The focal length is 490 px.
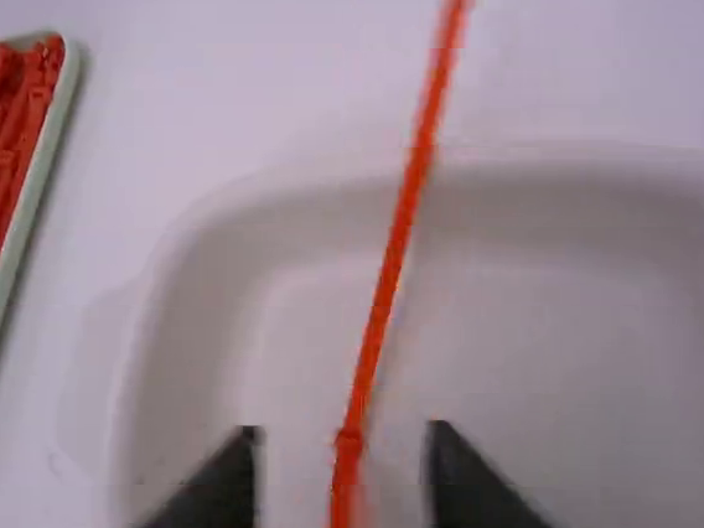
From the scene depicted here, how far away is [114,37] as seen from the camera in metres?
0.291

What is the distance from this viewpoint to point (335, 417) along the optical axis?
0.555 ft

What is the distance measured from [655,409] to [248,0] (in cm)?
26.2

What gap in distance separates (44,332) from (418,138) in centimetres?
20.0

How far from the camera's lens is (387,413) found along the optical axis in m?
0.164

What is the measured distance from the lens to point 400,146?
0.199m

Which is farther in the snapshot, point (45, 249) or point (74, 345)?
point (45, 249)

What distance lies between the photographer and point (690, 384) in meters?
0.134

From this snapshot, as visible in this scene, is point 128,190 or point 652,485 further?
point 128,190

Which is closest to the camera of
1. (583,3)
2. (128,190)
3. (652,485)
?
(652,485)

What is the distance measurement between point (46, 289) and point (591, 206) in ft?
0.812

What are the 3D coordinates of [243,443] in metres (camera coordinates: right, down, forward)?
(-0.019, 0.031, 0.083)

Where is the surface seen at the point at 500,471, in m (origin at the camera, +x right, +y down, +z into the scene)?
(0.045, 0.063, 0.147)

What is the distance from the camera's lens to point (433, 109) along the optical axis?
0.200 m

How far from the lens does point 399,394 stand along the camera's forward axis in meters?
0.164

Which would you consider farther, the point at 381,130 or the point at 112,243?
the point at 112,243

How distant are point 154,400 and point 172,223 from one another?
0.307ft

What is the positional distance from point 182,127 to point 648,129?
0.205 meters

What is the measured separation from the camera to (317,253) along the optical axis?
7.36 inches

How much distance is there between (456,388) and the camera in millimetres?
159

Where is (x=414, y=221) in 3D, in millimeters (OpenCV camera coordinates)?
(21, -15, 168)

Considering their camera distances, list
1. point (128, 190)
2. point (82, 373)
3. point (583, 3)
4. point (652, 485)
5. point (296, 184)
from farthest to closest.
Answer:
point (128, 190) → point (82, 373) → point (583, 3) → point (296, 184) → point (652, 485)

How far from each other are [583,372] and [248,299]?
12.1cm
